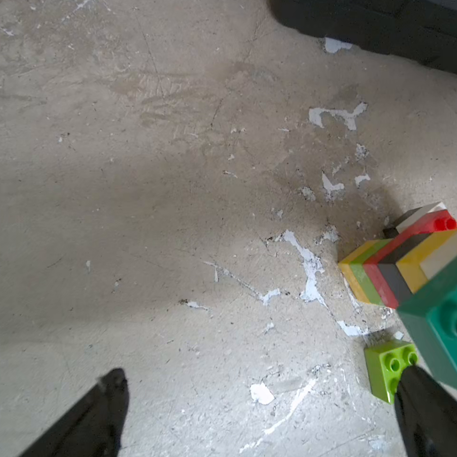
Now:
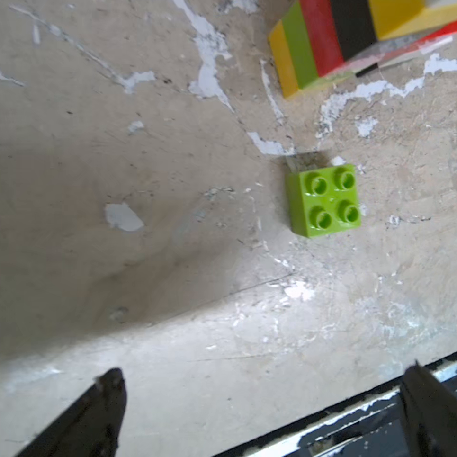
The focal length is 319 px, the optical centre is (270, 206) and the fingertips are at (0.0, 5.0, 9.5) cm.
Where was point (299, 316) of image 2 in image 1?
out of view
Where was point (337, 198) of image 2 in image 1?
[403, 369]
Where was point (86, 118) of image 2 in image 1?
[241, 325]
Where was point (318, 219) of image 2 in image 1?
[394, 387]
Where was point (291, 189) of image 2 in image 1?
[369, 361]
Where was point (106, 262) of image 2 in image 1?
[251, 429]
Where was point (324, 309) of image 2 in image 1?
out of view
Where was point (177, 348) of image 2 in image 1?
out of view
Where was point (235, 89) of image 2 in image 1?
[327, 292]
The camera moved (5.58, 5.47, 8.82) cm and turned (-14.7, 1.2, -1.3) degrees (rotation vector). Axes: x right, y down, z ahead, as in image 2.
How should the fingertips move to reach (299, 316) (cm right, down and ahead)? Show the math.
Match in image 1: out of view, so can't triangulate
Depth by eye ≈ 18.3 cm
Right of the camera ≈ 1.6 cm
Down from the camera ≈ 5.9 cm
Offset = (right, down, depth) - fingertips = (1.6, 5.9, 18.3) - (0.0, 5.0, 9.5) = (1.6, 0.9, 8.8) cm
Between the fingers? no
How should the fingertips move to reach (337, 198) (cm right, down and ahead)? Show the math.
Match in image 1: (403, 369)
Lens distortion: small, but non-square pixels can throw off triangulation
Depth by eye ≈ 16.4 cm
Right of the camera = (x - centre x) × depth / focal length = (337 - 270) × 16.4 / 319 = 3.4 cm
Down from the camera = (y - centre y) × depth / focal length = (198 - 206) × 16.4 / 319 = -0.4 cm
Offset = (right, down, depth) - fingertips = (3.4, -0.4, 16.4) - (0.0, 5.0, 9.5) = (3.4, -5.4, 6.9) cm
Between the fingers? no
